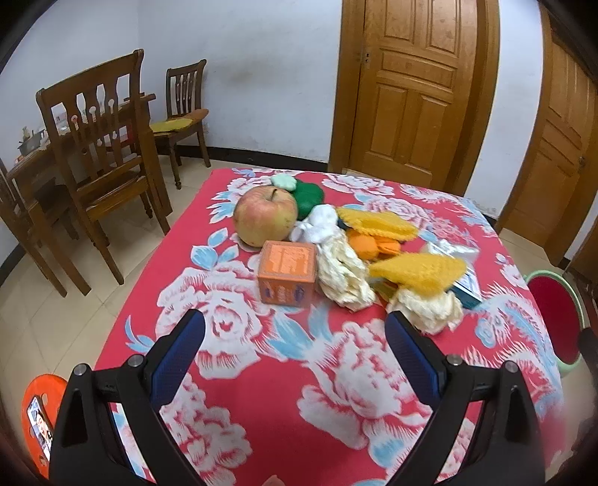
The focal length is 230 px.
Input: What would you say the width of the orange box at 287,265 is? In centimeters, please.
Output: 5 centimeters
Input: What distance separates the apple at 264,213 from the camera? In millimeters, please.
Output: 232 millimeters
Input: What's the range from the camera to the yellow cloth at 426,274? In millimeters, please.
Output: 162 millimeters
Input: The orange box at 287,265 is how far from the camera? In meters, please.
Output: 0.20 meters
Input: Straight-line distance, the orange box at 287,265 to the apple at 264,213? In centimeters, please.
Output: 7 centimeters
